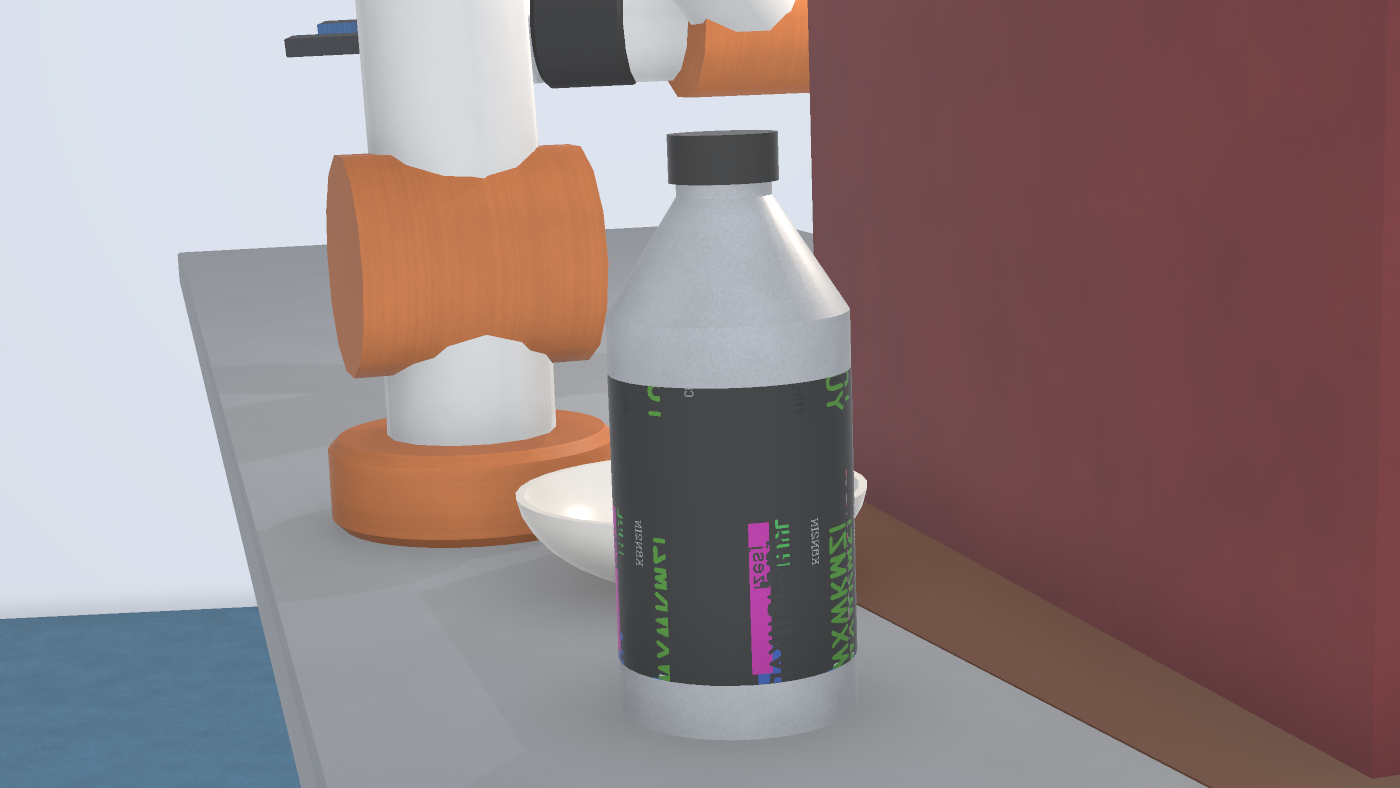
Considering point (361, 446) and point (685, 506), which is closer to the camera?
point (685, 506)

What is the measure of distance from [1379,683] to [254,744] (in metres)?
2.684

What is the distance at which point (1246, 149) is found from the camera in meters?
0.551

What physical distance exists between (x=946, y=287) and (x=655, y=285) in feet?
0.706

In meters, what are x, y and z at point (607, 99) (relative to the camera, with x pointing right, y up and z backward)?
(-0.161, 0.513, -3.700)

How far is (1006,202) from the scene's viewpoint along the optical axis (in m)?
0.696

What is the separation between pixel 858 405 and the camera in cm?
84.4

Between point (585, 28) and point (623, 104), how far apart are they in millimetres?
2596

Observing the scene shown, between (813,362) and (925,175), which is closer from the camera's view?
(813,362)

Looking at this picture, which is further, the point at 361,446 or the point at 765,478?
the point at 361,446

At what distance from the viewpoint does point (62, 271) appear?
12.084 feet

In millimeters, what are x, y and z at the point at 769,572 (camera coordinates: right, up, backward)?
(18, -47, -558)

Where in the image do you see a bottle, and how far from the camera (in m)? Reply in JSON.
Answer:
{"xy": [732, 461], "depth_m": 0.552}

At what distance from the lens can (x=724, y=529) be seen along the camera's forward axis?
55.5cm

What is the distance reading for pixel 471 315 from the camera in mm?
791

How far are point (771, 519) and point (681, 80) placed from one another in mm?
615

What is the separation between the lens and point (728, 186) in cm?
56.0

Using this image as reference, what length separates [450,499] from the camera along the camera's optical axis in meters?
0.785
